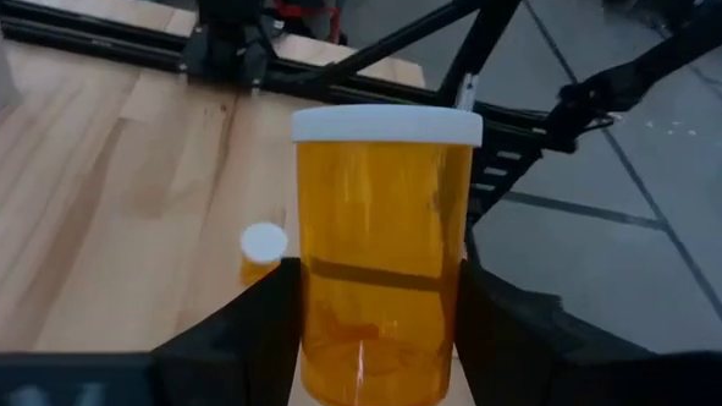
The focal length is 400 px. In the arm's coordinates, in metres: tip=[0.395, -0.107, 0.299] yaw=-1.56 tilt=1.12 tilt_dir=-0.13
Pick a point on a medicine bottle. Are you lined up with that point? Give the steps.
Medicine bottle: pixel (379, 252)
Going straight down, the gripper lands at: (378, 280)
Offset right in the image: about -0.007 m
Offset up in the image: about -0.007 m (measured in the arm's xy plane; from this camera angle, the point appears above the landing spot)
Image right, in the arm's axes = (cos(yaw), sin(yaw)) = (cos(-1.56), sin(-1.56)) = (0.011, -1.000)
Image up, in the arm's axes = (-sin(yaw), cos(yaw)) = (1.000, 0.011)
Move = offset right * image right + offset up * image up = -0.007 * (0.011, -1.000) + (-0.007) * (1.000, 0.011) = (-0.007, 0.007) m
Target = tip + move = (0.395, -0.107) + (-0.007, 0.007) = (0.388, -0.100) m
Length of the move = sqrt((-0.007)^2 + 0.007^2) = 0.010 m
Lined up (within 0.02 m)? 0.010 < 0.02, so yes
